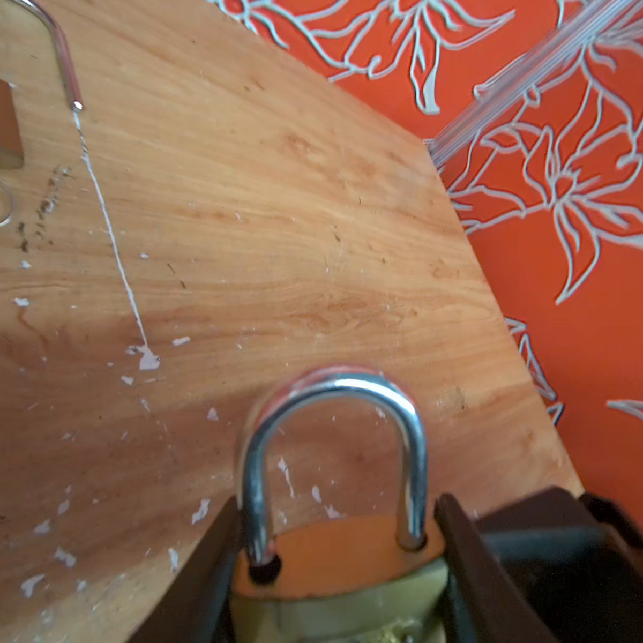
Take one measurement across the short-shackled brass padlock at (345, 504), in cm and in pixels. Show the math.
Real size ≈ 3.7 cm
Opposite edges: (238, 504), (426, 504)
Apparent size = 426 − 238 = 188 px
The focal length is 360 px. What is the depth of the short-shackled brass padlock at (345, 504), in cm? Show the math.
Distance from the camera = focal length × real size ÷ apparent size = 360 × 3.7 ÷ 188 = 7.1 cm
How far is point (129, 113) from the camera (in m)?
0.249
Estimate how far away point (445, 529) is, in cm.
8.3
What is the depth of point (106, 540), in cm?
15.0
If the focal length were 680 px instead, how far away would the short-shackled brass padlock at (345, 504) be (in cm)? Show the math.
Distance from the camera = focal length × real size ÷ apparent size = 680 × 3.7 ÷ 188 = 13.4 cm
